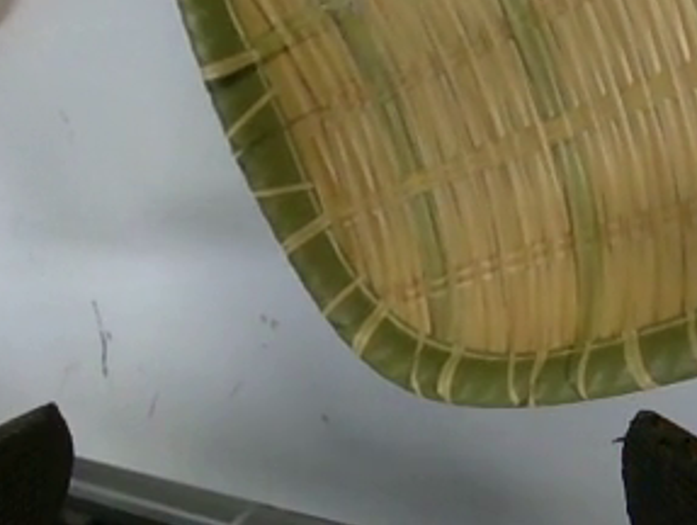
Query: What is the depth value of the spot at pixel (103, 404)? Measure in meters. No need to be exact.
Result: The spot at pixel (103, 404) sits about 0.46 meters away.
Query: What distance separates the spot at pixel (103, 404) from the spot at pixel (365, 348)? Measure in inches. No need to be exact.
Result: About 9 inches.
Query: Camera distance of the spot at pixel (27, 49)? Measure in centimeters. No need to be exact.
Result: It's roughly 38 centimeters from the lens.
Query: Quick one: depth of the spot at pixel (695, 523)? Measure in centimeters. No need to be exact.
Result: Estimated at 11 centimeters.
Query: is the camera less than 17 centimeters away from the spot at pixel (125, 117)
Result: No.
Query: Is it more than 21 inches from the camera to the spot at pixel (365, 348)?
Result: No.
